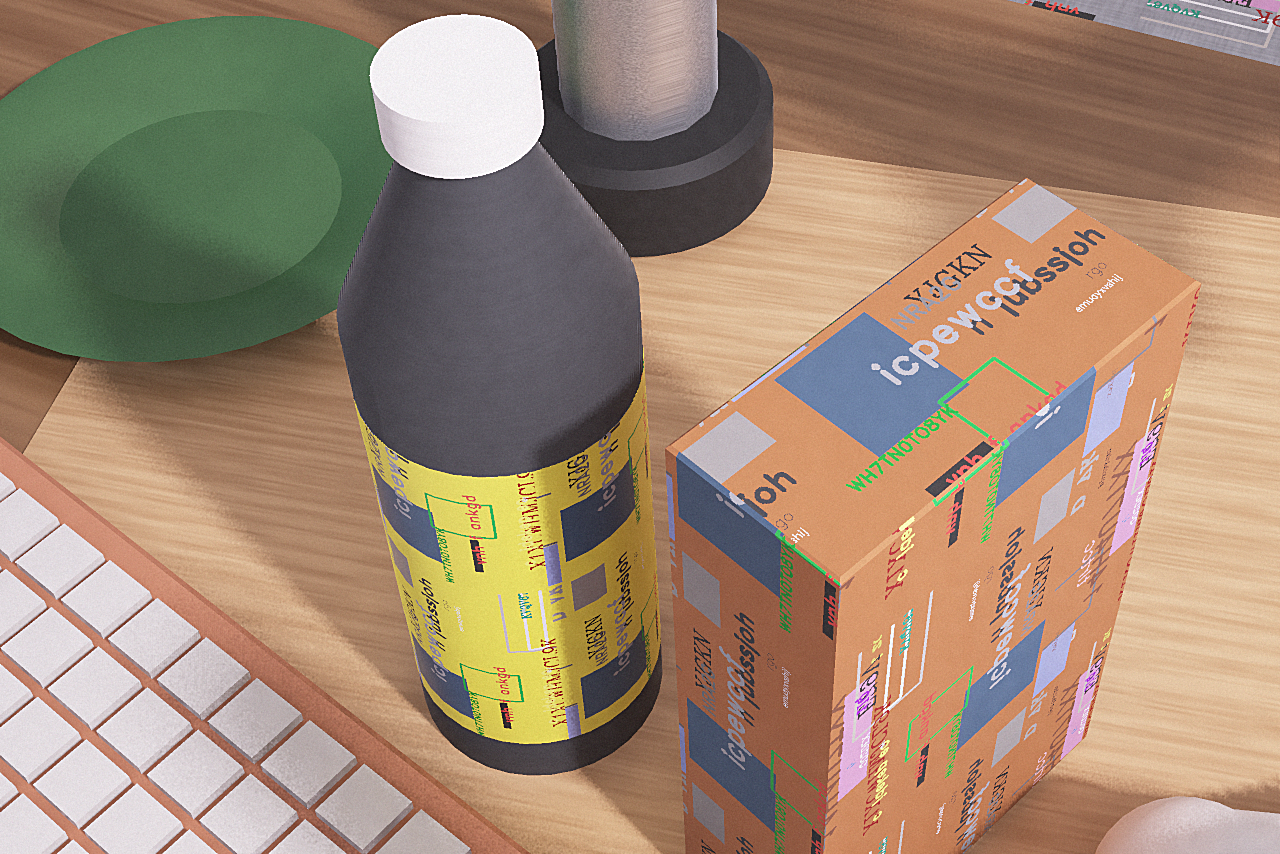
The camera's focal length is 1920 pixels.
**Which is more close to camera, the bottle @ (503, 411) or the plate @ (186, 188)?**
bottle

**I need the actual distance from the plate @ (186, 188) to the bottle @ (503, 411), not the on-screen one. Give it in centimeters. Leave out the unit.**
27.8

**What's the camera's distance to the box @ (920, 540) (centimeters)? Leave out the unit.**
32.3

